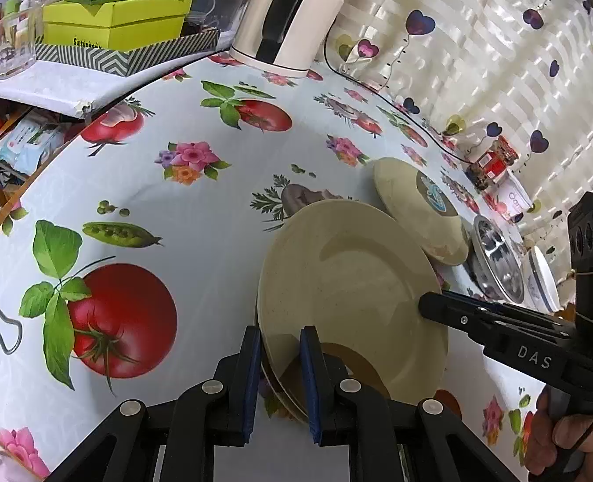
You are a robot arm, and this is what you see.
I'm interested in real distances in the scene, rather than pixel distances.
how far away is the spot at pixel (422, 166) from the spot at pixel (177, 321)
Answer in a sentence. The real-world distance between the spot at pixel (177, 321) and the spot at pixel (422, 166) is approximately 41.2 centimetres.
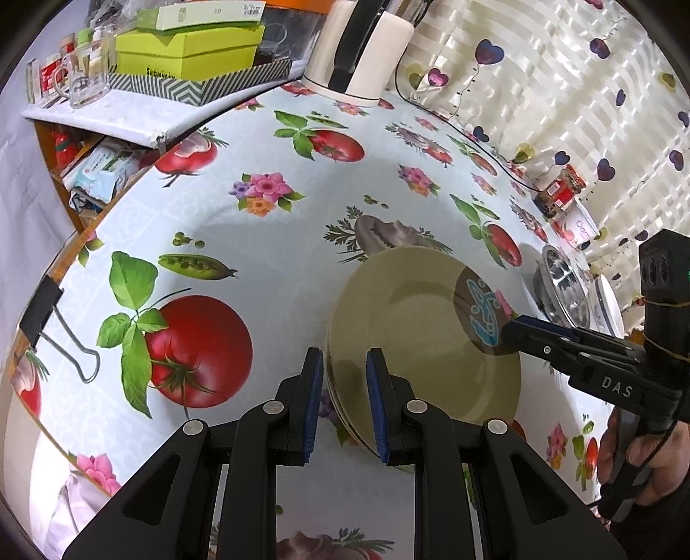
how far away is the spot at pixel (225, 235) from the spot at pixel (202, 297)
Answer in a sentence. The real-world distance between the spot at pixel (202, 297) and the spot at pixel (225, 235) is approximately 5.0 centimetres.
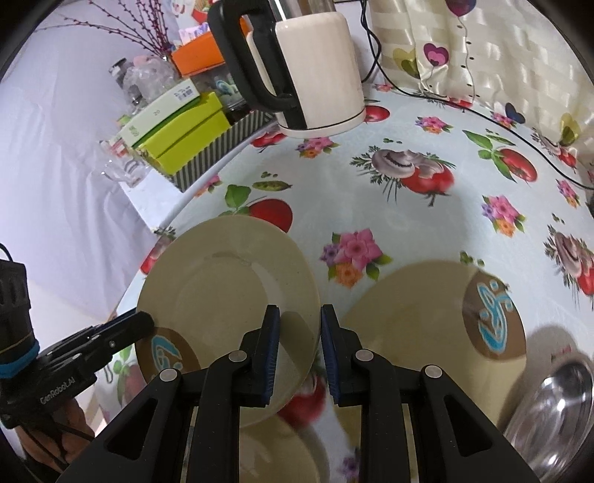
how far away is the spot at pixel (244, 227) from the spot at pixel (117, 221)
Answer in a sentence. The real-world distance between the spot at pixel (117, 221) and the spot at pixel (244, 227) is approximately 101.3 centimetres.
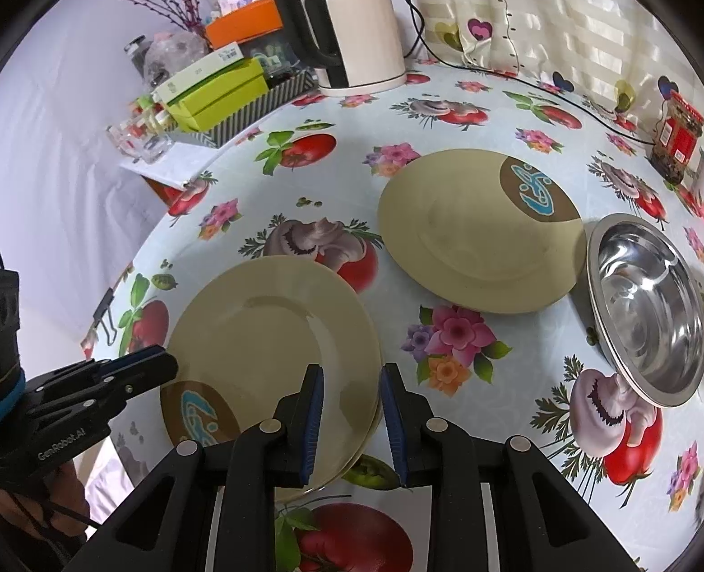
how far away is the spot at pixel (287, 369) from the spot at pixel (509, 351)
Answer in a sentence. The real-world distance between the spot at pixel (509, 351) and the spot at pixel (287, 369) is approximately 12.8 centimetres.
